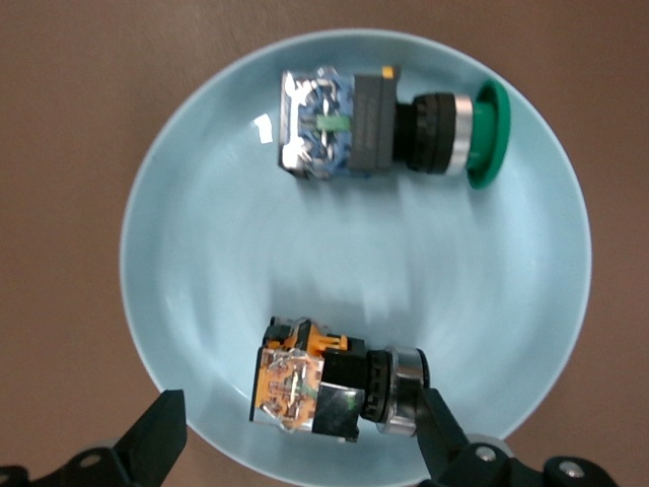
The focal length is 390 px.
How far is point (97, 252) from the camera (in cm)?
17.1
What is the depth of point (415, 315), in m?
0.171
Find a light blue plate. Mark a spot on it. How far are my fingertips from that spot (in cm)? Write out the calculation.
Where the fingertips would meet: at (303, 396), depth ≈ 16.4 cm
Light blue plate: at (464, 274), depth ≈ 16.7 cm
Forward = object depth - fingertip depth = 16.7 - 16.4 = 0.3 cm
Right of the fingertips ≈ 6.9 cm
Down from the fingertips ≈ -5.1 cm
Distance = √(forward² + right² + down²) = √(0.3² + 6.9² + (-5.1)²) = 8.6 cm
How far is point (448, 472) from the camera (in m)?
0.094
